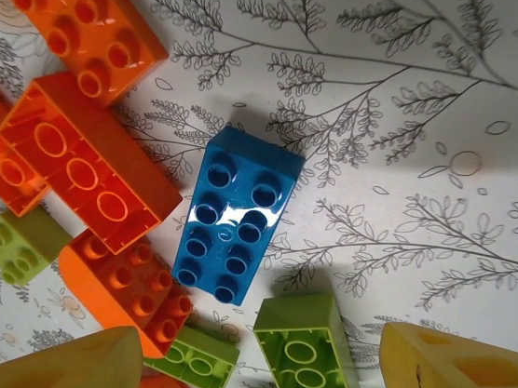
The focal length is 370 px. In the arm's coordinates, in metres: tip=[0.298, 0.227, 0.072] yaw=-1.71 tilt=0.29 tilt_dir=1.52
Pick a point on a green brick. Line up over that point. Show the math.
Green brick: pixel (200, 360)
Where the gripper would land: (301, 226)
Error right in the image: about -0.048 m
Error up in the image: about -0.083 m
Image right, in the arm's axes = (cos(yaw), sin(yaw)) = (cos(-1.71), sin(-1.71)) = (-0.139, -0.990)
Image up, in the arm's axes = (-sin(yaw), cos(yaw)) = (0.990, -0.139)
Move = error right * image right + error up * image up = -0.048 * (-0.139, -0.990) + (-0.083) * (0.990, -0.139) = (-0.075, 0.059) m
Target = tip + move = (0.298, 0.227) + (-0.075, 0.059) = (0.223, 0.286) m
Length of the move = sqrt((-0.075)^2 + 0.059^2) = 0.095 m
Lined up to begin with (within 0.02 m)? 0.095 >= 0.02, so no
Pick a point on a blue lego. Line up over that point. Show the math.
Blue lego: pixel (248, 177)
Where the gripper would land: (301, 226)
Error right in the image: about -0.015 m
Error up in the image: about 0.028 m
Image right, in the arm's axes = (cos(yaw), sin(yaw)) = (cos(-1.71), sin(-1.71)) = (-0.139, -0.990)
Image up, in the arm's axes = (-sin(yaw), cos(yaw)) = (0.990, -0.139)
Move = error right * image right + error up * image up = -0.015 * (-0.139, -0.990) + 0.028 * (0.990, -0.139) = (0.030, 0.011) m
Target = tip + move = (0.298, 0.227) + (0.030, 0.011) = (0.328, 0.238) m
Length of the move = sqrt(0.030^2 + 0.011^2) = 0.032 m
Lined up to begin with (within 0.02 m)? 0.032 >= 0.02, so no
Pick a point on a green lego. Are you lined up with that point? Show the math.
Green lego: pixel (24, 244)
Where the gripper would land: (301, 226)
Error right in the image: about -0.124 m
Error up in the image: about -0.015 m
Image right, in the arm's axes = (cos(yaw), sin(yaw)) = (cos(-1.71), sin(-1.71)) = (-0.139, -0.990)
Image up, in the arm's axes = (-sin(yaw), cos(yaw)) = (0.990, -0.139)
Move = error right * image right + error up * image up = -0.124 * (-0.139, -0.990) + (-0.015) * (0.990, -0.139) = (0.002, 0.125) m
Target = tip + move = (0.298, 0.227) + (0.002, 0.125) = (0.300, 0.352) m
Length of the move = sqrt(0.002^2 + 0.125^2) = 0.125 m
Lined up (within 0.02 m)? 0.125 >= 0.02, so no
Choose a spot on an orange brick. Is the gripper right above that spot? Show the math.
Orange brick: pixel (90, 25)
Where the gripper would land: (301, 226)
Error right in the image: about -0.070 m
Error up in the image: about 0.074 m
Image right, in the arm's axes = (cos(yaw), sin(yaw)) = (cos(-1.71), sin(-1.71)) = (-0.139, -0.990)
Image up, in the arm's axes = (-sin(yaw), cos(yaw)) = (0.990, -0.139)
Move = error right * image right + error up * image up = -0.070 * (-0.139, -0.990) + 0.074 * (0.990, -0.139) = (0.083, 0.059) m
Target = tip + move = (0.298, 0.227) + (0.083, 0.059) = (0.381, 0.286) m
Length of the move = sqrt(0.083^2 + 0.059^2) = 0.102 m
Lined up (within 0.02 m)? 0.102 >= 0.02, so no
